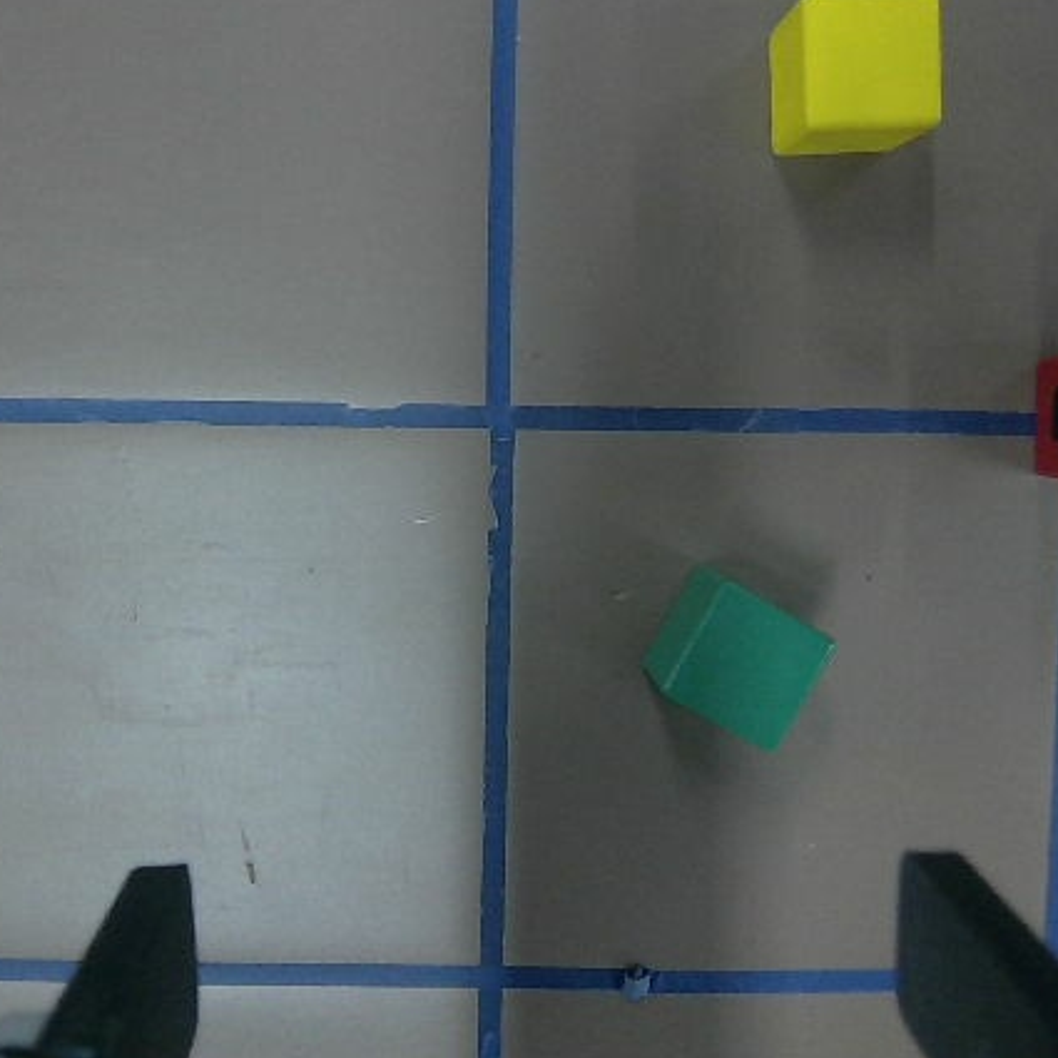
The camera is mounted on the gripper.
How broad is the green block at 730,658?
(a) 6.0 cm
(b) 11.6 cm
a
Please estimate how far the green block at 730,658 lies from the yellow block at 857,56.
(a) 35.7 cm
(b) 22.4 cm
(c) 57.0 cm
b
